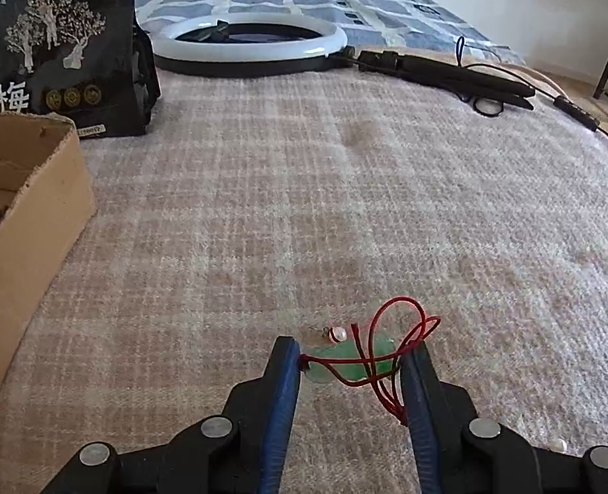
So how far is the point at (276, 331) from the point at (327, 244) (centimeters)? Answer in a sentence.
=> A straight line from the point at (276, 331) to the point at (327, 244) would be 6.6 centimetres long.
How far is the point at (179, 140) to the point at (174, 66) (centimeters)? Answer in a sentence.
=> Taking depth into account, the point at (179, 140) and the point at (174, 66) are 15.4 centimetres apart.
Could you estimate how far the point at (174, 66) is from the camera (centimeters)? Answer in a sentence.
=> From the viewpoint of this photo, the point at (174, 66) is 40.2 centimetres away.
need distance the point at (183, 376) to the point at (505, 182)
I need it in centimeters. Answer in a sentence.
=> The point at (183, 376) and the point at (505, 182) are 27.3 centimetres apart.
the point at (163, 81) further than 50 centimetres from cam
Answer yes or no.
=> no
